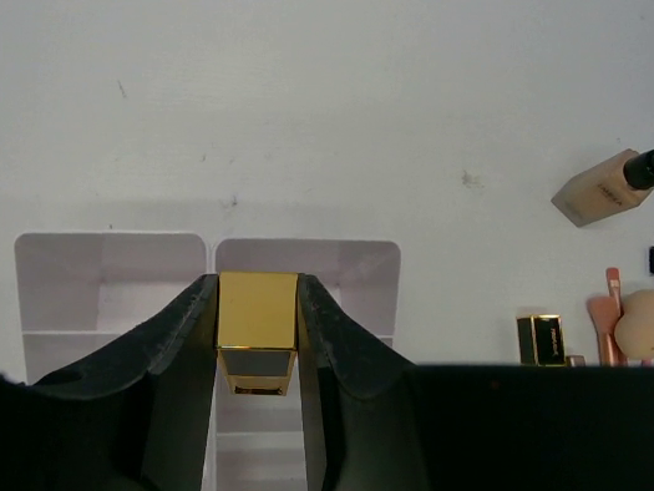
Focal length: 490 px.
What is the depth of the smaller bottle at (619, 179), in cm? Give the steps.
True size ≈ 3.7 cm
Endpoints: (609, 160), (634, 207)
Size in the image = √((634 - 609)² + (207 - 160)²) = 53 px
Distance from the camera = focal length · true size / size in the image = 490 · 3.7 / 53 = 34.2 cm
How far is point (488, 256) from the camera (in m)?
0.380
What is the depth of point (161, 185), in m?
0.378
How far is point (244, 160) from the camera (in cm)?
38.7
